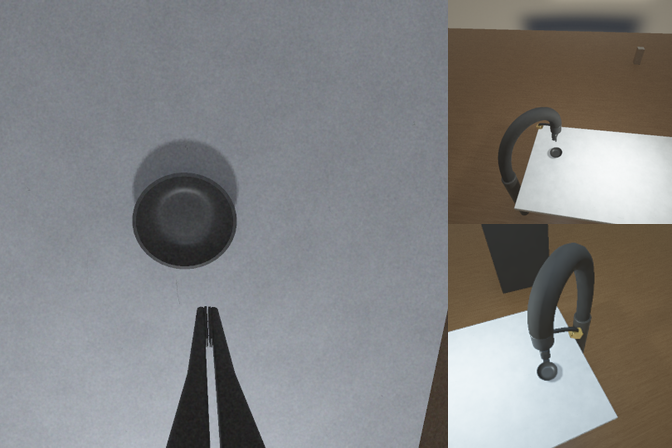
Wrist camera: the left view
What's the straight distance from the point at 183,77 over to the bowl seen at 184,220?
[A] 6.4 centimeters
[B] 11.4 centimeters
B
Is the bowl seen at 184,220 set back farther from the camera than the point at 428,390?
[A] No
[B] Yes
A
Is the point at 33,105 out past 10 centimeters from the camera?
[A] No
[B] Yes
B
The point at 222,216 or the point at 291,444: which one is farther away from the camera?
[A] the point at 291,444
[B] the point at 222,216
A
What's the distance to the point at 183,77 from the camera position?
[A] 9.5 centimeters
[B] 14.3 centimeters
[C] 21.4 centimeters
C
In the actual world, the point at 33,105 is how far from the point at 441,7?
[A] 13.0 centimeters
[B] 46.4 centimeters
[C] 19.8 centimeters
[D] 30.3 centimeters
D
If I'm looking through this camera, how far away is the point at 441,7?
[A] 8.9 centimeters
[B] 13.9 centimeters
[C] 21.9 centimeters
C
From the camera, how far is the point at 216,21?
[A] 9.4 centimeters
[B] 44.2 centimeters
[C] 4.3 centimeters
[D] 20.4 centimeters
D
